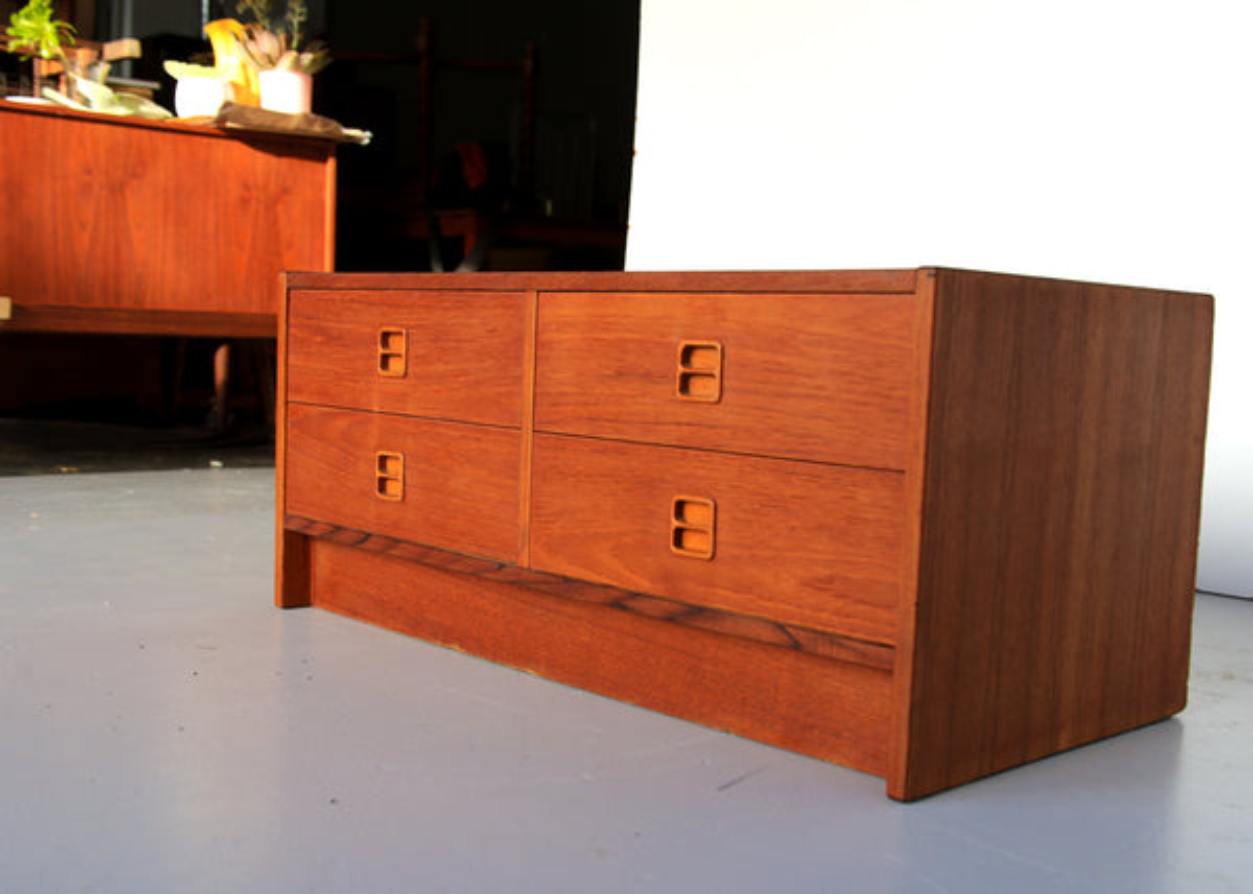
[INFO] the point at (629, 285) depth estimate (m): 2.0
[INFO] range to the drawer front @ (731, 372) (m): 1.9
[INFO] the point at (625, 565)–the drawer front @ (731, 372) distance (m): 0.2
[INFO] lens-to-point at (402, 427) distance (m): 2.3
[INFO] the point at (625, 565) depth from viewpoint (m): 2.0
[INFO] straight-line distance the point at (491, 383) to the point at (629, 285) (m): 0.2
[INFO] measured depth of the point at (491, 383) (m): 2.2
